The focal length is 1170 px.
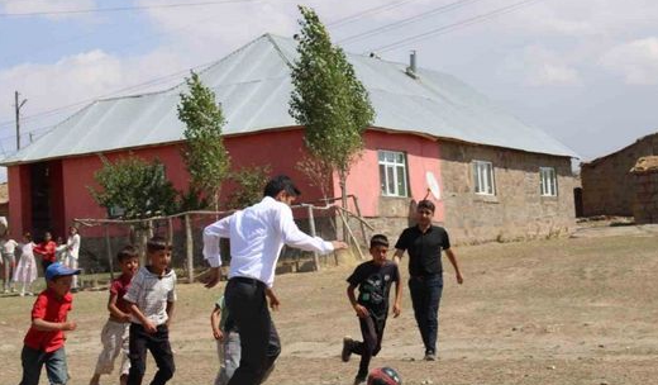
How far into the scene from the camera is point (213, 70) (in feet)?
129

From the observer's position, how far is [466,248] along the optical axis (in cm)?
3245

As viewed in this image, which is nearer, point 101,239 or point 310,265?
point 310,265

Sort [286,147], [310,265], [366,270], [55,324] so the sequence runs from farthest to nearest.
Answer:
[286,147] → [310,265] → [366,270] → [55,324]

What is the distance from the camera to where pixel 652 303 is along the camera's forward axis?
18490mm

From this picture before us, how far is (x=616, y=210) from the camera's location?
4749 cm

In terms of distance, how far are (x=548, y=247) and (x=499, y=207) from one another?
41.0ft

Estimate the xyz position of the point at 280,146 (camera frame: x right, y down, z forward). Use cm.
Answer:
(-139, -132, 3332)

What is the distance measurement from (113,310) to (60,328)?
0.96 m

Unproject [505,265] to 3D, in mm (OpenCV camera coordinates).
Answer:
(3660, 1508, 24197)

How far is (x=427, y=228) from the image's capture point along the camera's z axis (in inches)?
522

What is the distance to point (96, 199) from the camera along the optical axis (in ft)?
108

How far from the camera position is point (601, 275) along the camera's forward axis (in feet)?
70.4

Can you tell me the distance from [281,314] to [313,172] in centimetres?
1165

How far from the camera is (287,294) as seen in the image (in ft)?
77.1

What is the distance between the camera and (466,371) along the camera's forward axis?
1221 cm

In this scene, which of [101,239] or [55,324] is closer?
[55,324]

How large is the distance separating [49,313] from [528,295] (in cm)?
1216

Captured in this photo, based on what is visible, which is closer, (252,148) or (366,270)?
(366,270)

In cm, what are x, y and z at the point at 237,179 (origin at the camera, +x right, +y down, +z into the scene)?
(-253, -37, 3214)

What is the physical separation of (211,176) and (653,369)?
70.7ft

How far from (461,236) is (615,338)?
22.4 m

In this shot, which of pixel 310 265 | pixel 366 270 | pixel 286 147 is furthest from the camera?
pixel 286 147
